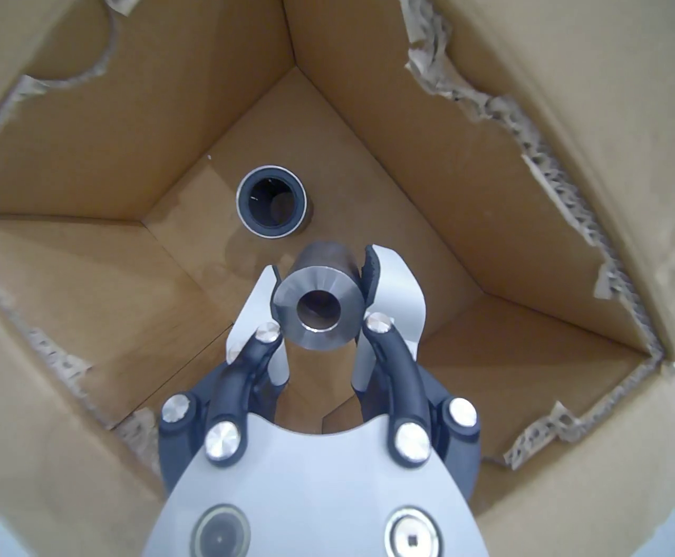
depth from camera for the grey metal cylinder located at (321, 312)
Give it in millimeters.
105 mm
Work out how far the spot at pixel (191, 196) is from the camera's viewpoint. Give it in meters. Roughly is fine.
0.25 m
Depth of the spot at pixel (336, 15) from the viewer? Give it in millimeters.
124 mm
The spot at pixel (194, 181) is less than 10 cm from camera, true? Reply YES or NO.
NO
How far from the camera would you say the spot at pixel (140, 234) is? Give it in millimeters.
235 mm
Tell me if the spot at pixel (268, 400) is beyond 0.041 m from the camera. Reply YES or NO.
YES
